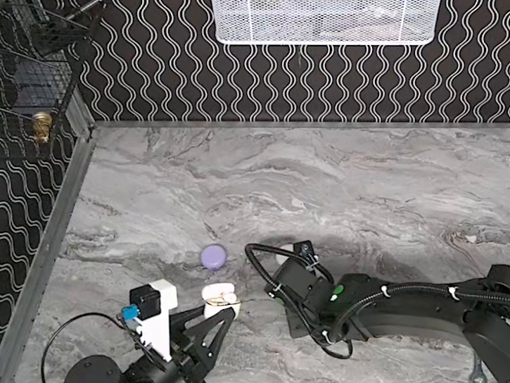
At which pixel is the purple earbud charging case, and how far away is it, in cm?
(214, 257), 100.4 cm
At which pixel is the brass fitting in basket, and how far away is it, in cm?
(41, 120), 83.1 cm
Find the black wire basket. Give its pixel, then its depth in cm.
(5, 86), 95.8 cm
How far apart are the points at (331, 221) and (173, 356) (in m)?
0.504
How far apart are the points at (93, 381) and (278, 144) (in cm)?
72.5
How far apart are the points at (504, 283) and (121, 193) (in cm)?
83.5
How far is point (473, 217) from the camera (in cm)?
107.4
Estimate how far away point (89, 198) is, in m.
1.098
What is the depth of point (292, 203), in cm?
109.2
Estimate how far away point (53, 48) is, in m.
0.940
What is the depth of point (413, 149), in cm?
119.5
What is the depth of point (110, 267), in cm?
99.7
